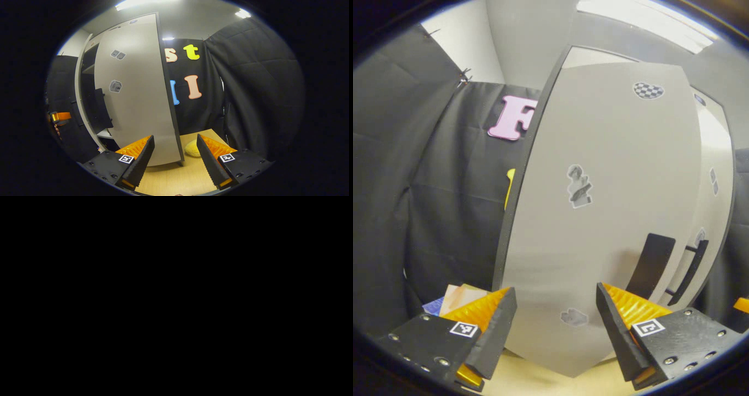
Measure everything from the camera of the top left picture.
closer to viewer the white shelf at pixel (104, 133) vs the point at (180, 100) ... The white shelf at pixel (104, 133).
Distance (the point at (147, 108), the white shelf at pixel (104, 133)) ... 39.4 centimeters.
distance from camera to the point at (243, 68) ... 53.9 centimeters.
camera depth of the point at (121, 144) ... 26.0 centimeters.
